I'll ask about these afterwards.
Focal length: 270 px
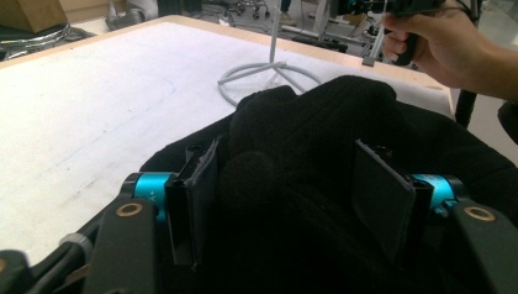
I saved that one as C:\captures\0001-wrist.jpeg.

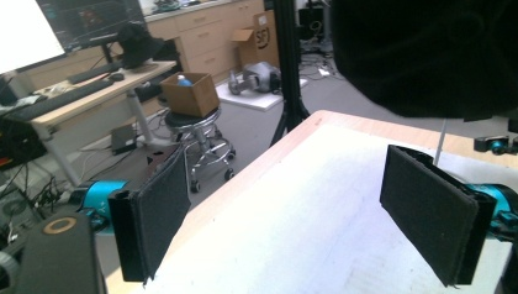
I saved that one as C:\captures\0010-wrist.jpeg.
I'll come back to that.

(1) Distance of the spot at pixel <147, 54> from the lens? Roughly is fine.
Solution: 150 cm
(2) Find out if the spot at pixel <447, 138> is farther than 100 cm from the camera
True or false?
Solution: False
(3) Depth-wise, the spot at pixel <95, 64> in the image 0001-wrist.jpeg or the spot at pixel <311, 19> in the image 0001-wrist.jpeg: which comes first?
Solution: The spot at pixel <95, 64> in the image 0001-wrist.jpeg
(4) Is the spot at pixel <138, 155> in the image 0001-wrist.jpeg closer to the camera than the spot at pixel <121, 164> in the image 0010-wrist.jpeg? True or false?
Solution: True
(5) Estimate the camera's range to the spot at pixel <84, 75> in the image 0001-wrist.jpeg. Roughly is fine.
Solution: 33 cm
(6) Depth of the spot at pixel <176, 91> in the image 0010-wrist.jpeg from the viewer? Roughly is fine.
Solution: 139 cm
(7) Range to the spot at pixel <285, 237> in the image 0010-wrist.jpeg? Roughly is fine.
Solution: 44 cm
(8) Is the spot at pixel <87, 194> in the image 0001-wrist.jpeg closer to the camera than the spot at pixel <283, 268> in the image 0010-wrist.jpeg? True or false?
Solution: True
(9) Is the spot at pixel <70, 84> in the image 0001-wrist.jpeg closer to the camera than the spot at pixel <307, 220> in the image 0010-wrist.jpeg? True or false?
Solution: True
